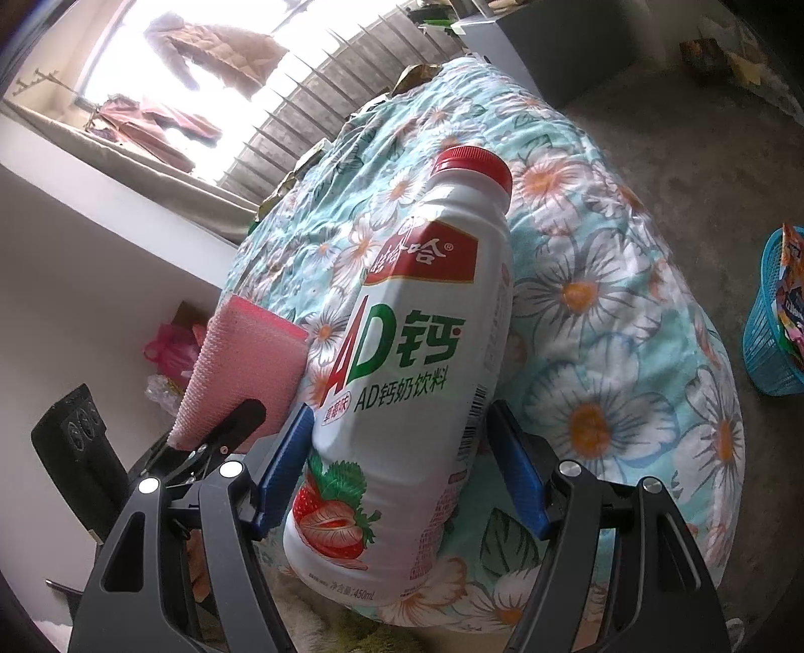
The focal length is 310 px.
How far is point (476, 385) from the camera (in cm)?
9.7
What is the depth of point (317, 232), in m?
0.303
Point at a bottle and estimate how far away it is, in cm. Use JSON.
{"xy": [408, 393], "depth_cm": 8.9}
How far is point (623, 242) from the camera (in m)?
0.111
